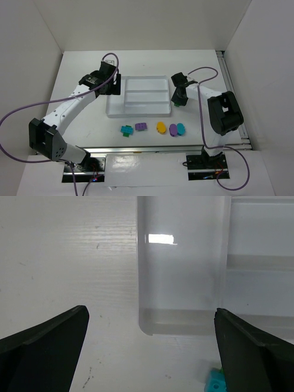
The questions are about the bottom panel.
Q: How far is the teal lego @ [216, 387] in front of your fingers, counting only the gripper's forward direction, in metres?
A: 0.008 m
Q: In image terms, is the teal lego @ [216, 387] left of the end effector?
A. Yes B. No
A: B
